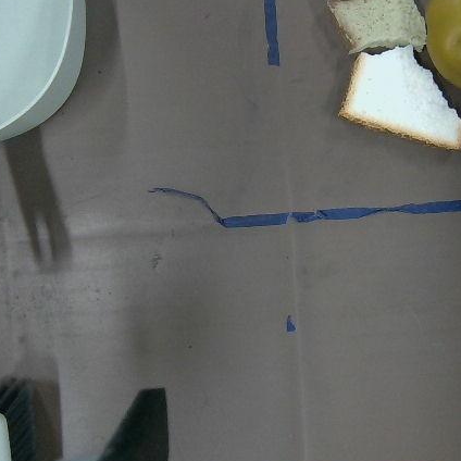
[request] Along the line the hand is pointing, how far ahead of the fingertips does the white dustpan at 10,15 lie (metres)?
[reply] ~0.300 metres
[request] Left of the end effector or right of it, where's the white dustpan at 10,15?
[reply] left
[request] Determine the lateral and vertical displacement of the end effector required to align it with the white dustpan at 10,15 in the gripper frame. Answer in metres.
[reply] left by 0.248 metres, up by 0.200 metres
